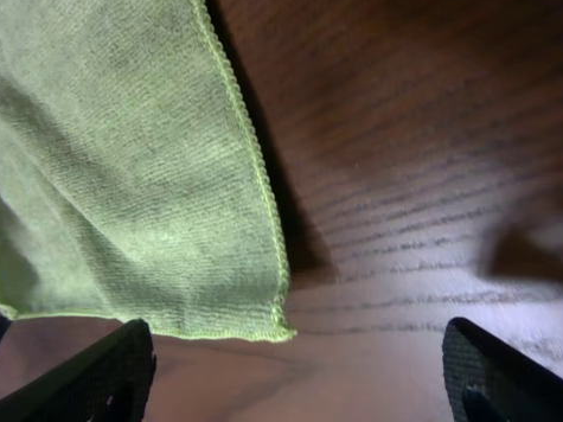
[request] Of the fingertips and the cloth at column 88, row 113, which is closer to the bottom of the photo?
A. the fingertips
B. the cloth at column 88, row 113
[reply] A. the fingertips
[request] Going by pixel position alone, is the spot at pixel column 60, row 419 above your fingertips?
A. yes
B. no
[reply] B. no
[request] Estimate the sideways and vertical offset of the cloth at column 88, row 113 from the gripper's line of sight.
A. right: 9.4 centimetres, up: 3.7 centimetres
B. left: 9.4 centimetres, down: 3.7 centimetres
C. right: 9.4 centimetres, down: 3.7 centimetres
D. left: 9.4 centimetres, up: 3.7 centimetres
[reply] D. left: 9.4 centimetres, up: 3.7 centimetres
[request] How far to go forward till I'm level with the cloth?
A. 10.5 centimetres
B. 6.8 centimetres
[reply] A. 10.5 centimetres
